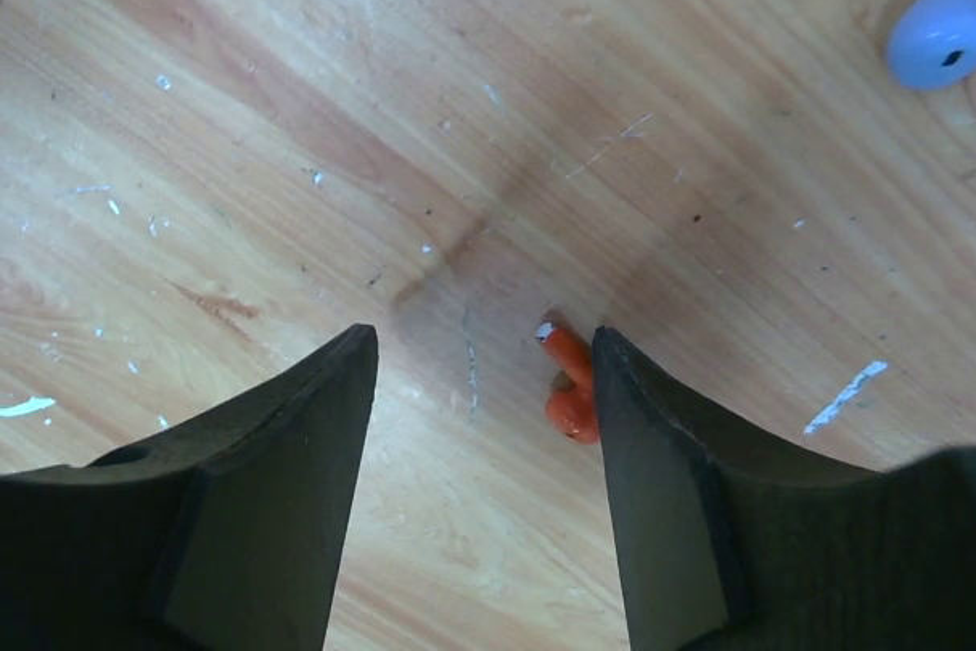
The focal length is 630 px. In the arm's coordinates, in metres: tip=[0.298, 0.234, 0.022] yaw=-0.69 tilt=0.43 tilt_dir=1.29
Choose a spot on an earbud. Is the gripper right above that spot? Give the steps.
Earbud: at (949, 32)
Going straight down, the gripper lands at: (488, 327)
Gap right in the image ≈ 0.079 m
Gap up in the image ≈ 0.073 m
Image right, in the arm's axes = (cos(yaw), sin(yaw)) = (cos(-0.69), sin(-0.69)) = (0.771, -0.637)
Image up, in the arm's axes = (-sin(yaw), cos(yaw)) = (0.637, 0.771)
Move = gap right × image right + gap up × image up = 0.079 × (0.771, -0.637) + 0.073 × (0.637, 0.771) = (0.107, 0.006) m
New position = tip + move = (0.298, 0.234) + (0.107, 0.006) = (0.405, 0.240) m
Distance to move = √(0.107² + 0.006²) = 0.107 m
Lined up (within 0.02 m)? 0.107 ≥ 0.02, so no
